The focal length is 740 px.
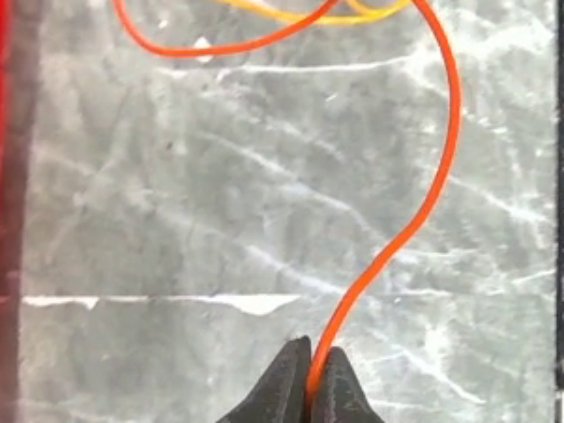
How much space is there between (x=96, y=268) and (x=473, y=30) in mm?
160

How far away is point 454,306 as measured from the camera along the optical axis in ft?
0.870

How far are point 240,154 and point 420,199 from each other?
67 mm

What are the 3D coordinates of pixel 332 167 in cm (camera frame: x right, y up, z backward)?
(1.8, 1.5, -26.2)

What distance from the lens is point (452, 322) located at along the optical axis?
0.265 m

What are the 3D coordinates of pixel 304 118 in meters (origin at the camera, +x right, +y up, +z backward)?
(0.008, 0.032, -0.262)

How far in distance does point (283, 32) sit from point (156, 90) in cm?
4.8

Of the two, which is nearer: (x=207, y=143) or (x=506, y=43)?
(x=207, y=143)

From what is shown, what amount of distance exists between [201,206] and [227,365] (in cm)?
5.5

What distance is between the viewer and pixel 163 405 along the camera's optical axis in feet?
0.809

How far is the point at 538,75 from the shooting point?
0.277m

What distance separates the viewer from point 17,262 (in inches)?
9.57

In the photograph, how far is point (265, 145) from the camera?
0.259 meters

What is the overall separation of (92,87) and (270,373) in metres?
0.156

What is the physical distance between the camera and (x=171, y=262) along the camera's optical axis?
25.1cm

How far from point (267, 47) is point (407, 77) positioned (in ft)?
0.170

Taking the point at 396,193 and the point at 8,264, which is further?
the point at 396,193

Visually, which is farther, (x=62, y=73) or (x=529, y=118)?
(x=529, y=118)

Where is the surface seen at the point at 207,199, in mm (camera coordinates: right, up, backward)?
(-25, 4, -254)

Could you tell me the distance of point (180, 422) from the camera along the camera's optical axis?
0.247 metres

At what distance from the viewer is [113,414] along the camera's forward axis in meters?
0.244
